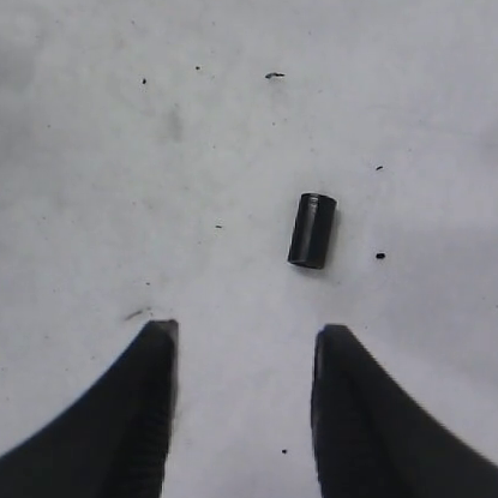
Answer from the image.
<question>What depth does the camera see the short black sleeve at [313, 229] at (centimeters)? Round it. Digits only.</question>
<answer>28</answer>
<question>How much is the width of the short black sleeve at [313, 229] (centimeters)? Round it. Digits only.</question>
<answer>2</answer>
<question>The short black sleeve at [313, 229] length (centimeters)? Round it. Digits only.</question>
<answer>4</answer>
